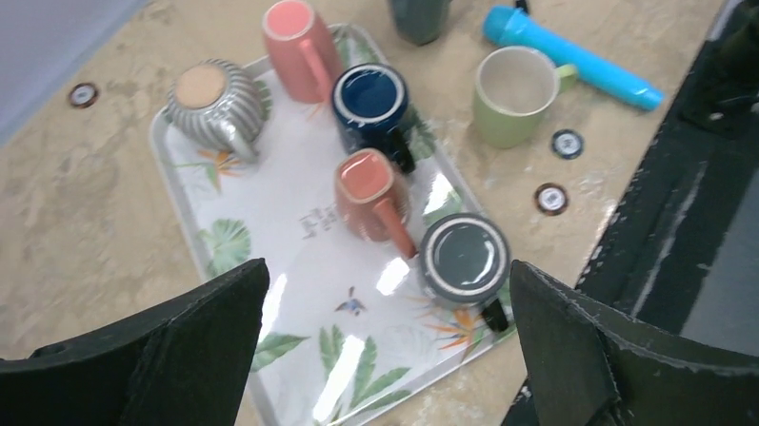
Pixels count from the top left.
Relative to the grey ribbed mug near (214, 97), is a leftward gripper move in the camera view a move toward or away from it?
toward
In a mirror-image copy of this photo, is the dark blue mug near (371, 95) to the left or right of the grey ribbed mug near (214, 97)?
left
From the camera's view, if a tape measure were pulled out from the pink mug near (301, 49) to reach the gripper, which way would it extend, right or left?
right
